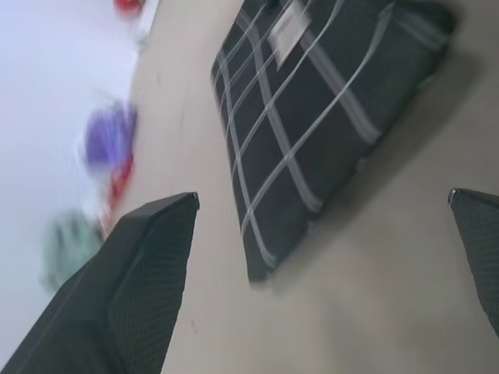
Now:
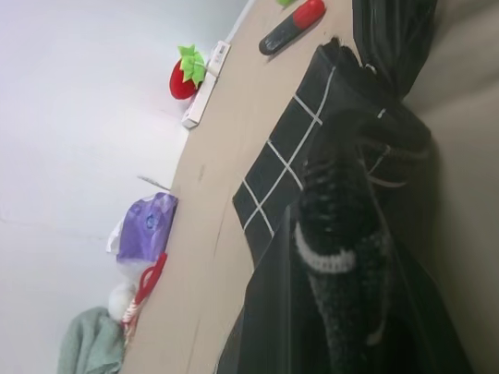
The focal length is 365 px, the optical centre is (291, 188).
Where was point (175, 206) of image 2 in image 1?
[135, 114]
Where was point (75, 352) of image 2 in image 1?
[57, 249]
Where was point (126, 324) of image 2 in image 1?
[101, 221]
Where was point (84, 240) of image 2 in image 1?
[47, 152]
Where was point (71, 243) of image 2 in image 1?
[35, 155]
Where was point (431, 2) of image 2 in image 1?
out of view
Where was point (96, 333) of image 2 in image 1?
[75, 234]
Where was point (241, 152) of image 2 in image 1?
[196, 47]
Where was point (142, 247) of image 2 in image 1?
[108, 152]
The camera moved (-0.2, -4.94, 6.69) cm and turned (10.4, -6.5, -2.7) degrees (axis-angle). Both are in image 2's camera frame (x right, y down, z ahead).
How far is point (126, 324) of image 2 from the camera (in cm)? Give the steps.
Same point in image 1: (101, 221)
Lens distortion: small
Corrected for the turn = (101, 221) rotated by (-10.4, 6.5, 2.7) degrees = (143, 278)
Disparity in y = 278 - 324 = -46 px
Pixels from centre = 278 - 188 = 90 px
Depth = (focal length * move down - pixels from centre * move ahead) / disparity = (365 * (-4.94) - 90 * 6.69) / (-46) = (-1803.1 - 602.1) / (-46) = -2405.2 / (-46) = 52.3 cm
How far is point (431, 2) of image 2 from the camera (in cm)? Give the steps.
Same point in image 1: out of view, so can't triangulate
Depth by eye ≈ 13.7 cm
